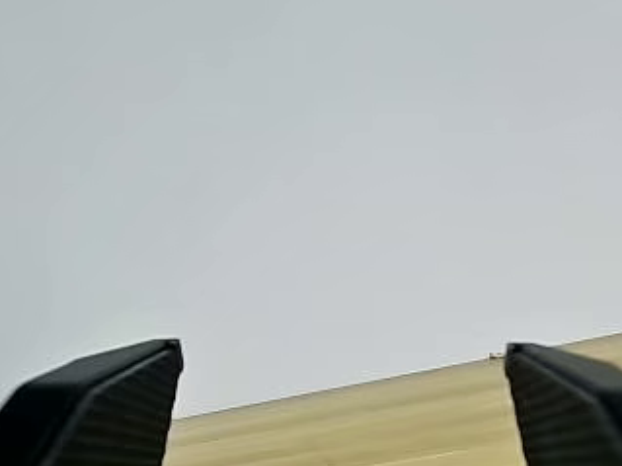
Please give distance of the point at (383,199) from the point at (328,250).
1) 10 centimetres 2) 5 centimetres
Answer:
1
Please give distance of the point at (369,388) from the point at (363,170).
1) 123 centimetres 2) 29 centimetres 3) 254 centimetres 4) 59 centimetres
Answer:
2
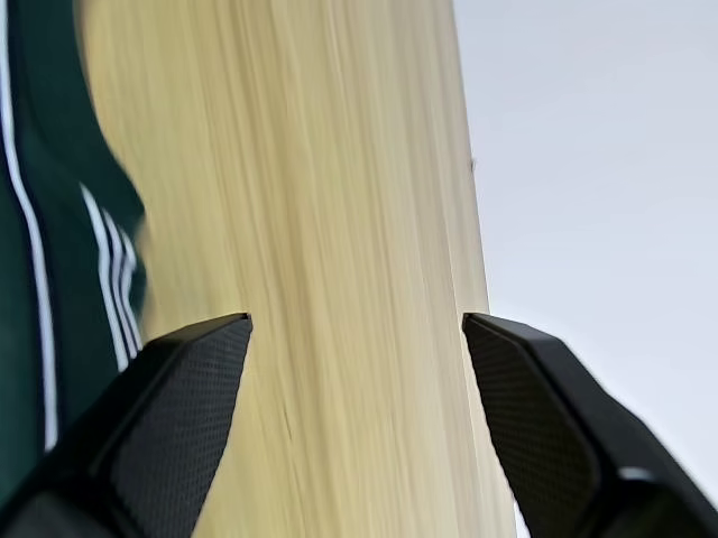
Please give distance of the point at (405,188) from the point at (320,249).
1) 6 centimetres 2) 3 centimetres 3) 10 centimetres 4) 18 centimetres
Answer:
4
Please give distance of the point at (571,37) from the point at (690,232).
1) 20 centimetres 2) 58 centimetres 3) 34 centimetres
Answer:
3
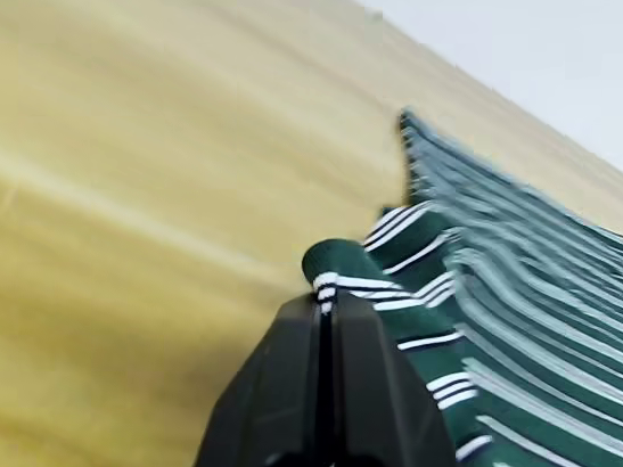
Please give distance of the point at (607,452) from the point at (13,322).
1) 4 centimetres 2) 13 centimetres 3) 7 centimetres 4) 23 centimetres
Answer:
4
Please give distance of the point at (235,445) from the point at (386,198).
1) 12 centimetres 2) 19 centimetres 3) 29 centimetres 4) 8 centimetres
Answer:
2
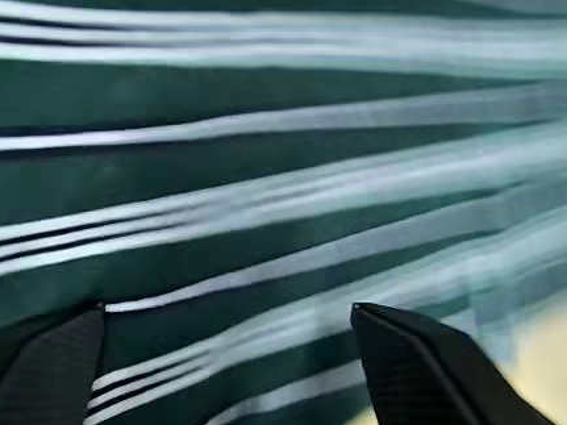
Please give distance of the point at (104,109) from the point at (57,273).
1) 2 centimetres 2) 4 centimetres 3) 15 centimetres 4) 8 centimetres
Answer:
2
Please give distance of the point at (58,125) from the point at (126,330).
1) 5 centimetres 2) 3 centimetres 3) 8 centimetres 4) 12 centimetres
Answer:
1
